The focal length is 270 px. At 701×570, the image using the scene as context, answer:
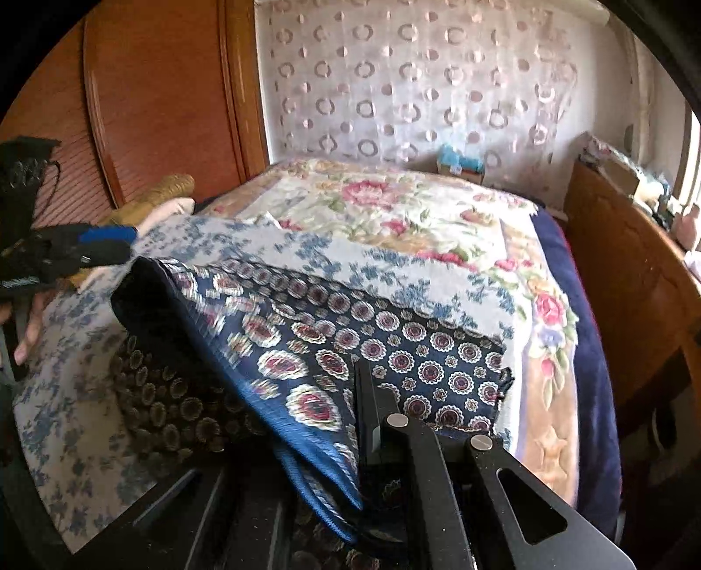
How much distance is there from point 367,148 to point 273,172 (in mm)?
898

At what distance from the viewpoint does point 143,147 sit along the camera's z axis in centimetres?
64.9

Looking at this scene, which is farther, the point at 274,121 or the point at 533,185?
the point at 274,121

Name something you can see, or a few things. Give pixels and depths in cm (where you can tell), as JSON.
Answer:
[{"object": "wooden wardrobe", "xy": [154, 110], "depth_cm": 61.3}, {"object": "cloth", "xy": [394, 351]}]

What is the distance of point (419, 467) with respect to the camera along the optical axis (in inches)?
2.55

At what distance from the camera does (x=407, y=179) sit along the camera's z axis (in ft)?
3.96

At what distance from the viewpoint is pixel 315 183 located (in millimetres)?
1159

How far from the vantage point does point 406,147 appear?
171.1cm

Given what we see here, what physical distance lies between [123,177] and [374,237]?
875 mm

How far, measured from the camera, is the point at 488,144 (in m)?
1.48

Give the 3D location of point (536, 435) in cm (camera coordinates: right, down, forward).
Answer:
(37.2, 25.8, 40.8)

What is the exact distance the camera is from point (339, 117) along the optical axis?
1698 mm

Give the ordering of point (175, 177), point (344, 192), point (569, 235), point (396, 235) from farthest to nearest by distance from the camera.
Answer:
point (569, 235)
point (344, 192)
point (396, 235)
point (175, 177)

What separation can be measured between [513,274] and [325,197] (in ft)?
2.44

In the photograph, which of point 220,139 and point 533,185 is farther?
point 533,185

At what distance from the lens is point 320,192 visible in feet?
3.58

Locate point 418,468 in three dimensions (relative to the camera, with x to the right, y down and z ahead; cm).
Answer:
(1.9, 4.5, 6.4)

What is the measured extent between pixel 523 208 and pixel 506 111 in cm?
87.0
